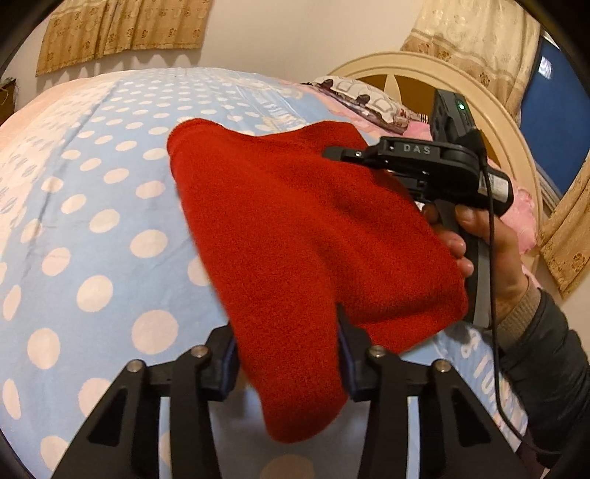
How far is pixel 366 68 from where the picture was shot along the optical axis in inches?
41.58

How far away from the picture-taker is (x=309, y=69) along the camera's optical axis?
1.53 meters

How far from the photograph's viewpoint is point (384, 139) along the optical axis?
0.14 m

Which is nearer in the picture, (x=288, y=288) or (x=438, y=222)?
(x=288, y=288)

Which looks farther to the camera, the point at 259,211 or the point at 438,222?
the point at 438,222

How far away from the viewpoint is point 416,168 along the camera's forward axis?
5.61 inches

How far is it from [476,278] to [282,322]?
6.76 inches

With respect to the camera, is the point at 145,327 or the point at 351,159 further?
the point at 351,159

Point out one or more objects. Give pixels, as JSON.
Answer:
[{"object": "polka-dot bed", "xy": [92, 221]}, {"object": "red knit garment", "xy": [302, 221]}]

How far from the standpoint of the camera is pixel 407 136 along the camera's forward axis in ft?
1.86

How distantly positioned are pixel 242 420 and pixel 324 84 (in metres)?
1.35

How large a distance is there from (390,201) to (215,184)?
0.13 metres

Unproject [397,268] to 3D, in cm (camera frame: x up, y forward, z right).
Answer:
(-1.2, 14.1, 7.5)

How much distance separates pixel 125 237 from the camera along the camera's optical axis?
0.491 feet

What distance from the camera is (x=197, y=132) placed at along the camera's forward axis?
185mm

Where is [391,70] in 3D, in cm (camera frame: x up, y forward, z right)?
(108.4, 92.0, 62.2)

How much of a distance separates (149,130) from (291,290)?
33.3 cm

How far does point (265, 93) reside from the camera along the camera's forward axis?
1.862 ft
